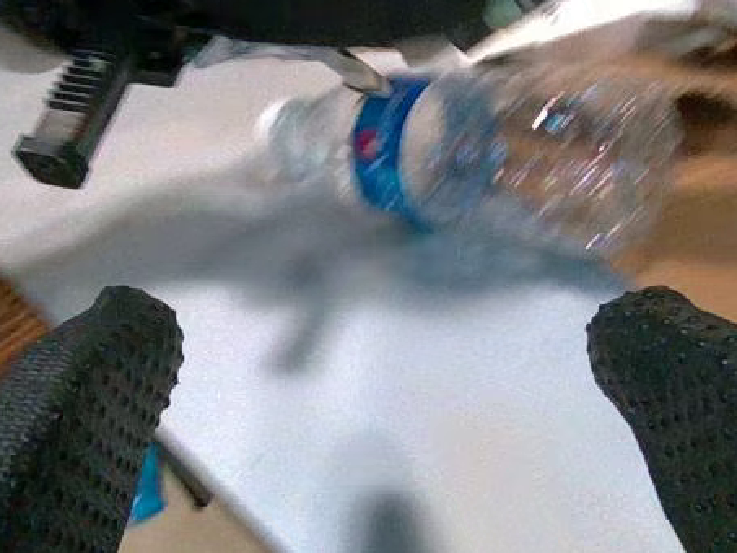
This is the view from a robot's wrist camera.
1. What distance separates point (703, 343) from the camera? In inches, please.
about 3.0 in
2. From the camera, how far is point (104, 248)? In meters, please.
about 0.259 m
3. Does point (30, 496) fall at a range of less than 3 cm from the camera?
no
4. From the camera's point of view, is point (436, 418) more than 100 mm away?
yes
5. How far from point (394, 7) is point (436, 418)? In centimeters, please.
about 10.0 cm
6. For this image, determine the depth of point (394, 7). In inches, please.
about 4.9 in
